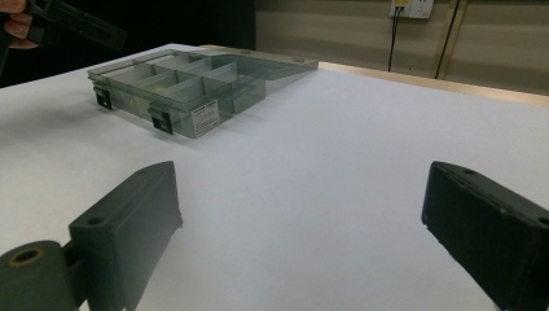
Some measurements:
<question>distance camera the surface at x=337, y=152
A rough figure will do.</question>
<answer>Around 26 cm</answer>
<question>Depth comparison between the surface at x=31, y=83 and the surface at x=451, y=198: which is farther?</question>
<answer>The surface at x=31, y=83</answer>
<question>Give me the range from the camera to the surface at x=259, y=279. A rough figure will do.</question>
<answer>Around 16 cm</answer>
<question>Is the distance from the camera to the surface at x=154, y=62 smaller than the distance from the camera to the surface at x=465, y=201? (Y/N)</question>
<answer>N</answer>
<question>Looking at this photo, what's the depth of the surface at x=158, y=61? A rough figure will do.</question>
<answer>Around 42 cm</answer>
